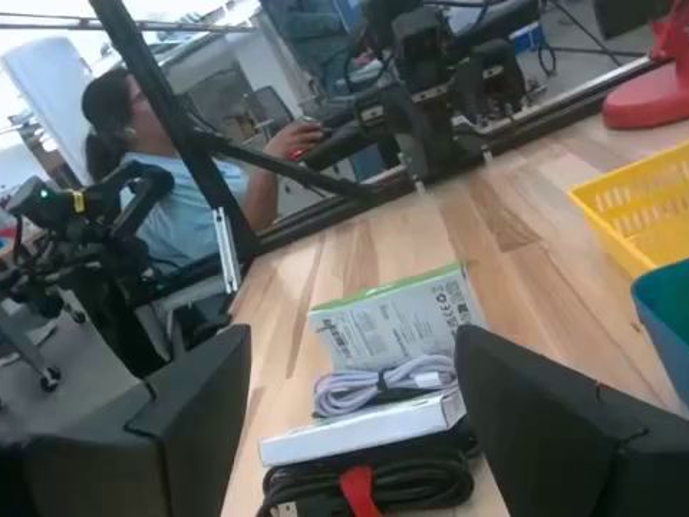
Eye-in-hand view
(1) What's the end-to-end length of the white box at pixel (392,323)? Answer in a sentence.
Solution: The true length of the white box at pixel (392,323), not its pixel size, is 11.2 centimeters.
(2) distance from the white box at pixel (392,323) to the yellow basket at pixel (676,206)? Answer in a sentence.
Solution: The real-world distance between the white box at pixel (392,323) and the yellow basket at pixel (676,206) is approximately 25.1 centimeters.
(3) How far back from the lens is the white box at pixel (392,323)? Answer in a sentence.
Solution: Looking through the camera, the white box at pixel (392,323) is about 33.0 centimeters away.
